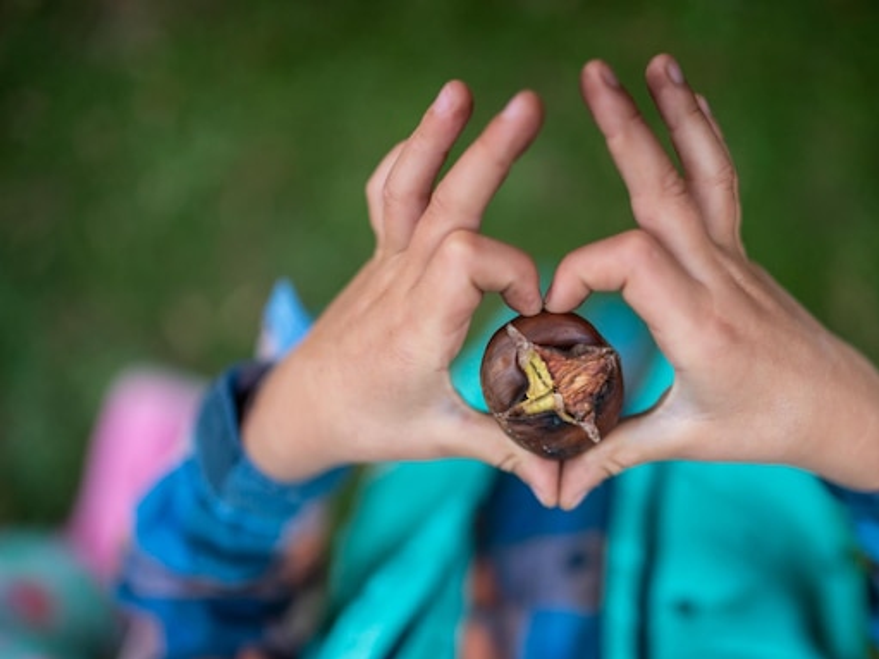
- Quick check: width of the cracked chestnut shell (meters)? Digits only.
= 0.036
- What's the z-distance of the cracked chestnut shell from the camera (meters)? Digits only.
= 0.357
